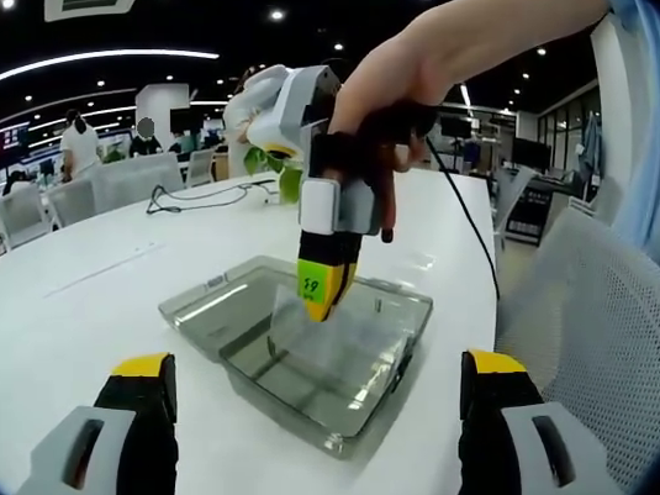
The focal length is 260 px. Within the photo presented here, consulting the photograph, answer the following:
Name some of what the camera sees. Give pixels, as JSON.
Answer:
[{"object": "box", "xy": [390, 361]}]

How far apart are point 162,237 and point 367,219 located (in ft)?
1.72

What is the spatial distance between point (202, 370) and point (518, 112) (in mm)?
6432

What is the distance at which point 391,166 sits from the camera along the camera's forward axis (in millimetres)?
172

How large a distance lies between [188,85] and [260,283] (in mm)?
5937

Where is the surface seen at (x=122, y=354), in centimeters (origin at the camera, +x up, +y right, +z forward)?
(-11.6, -21.5, 19.2)

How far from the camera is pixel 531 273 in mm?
262

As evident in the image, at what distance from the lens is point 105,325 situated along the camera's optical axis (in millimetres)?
224

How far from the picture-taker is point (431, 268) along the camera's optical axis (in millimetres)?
392

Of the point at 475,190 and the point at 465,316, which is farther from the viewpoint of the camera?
the point at 475,190

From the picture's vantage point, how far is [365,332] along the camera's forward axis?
0.26 m

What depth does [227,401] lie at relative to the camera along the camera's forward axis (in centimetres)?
17.2

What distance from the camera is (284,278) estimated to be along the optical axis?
0.31m

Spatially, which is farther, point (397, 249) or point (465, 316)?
point (397, 249)

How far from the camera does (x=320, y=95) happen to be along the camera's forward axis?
6.14 inches

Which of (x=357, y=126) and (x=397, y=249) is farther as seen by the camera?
(x=397, y=249)

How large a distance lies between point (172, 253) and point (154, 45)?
4.13 m

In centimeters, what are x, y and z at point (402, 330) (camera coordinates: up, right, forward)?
(-8.7, 7.7, 25.7)
